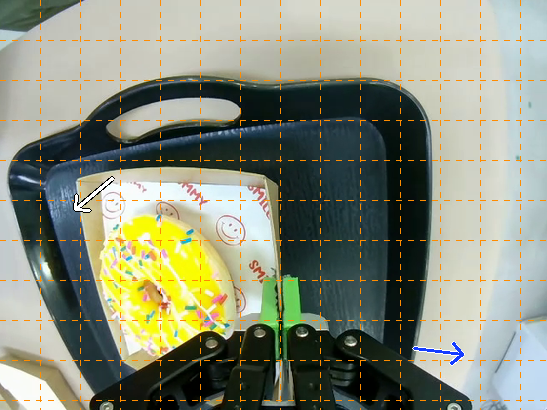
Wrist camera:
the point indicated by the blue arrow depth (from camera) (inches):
8.8
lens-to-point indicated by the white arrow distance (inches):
7.9
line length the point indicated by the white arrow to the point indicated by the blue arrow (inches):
13.6
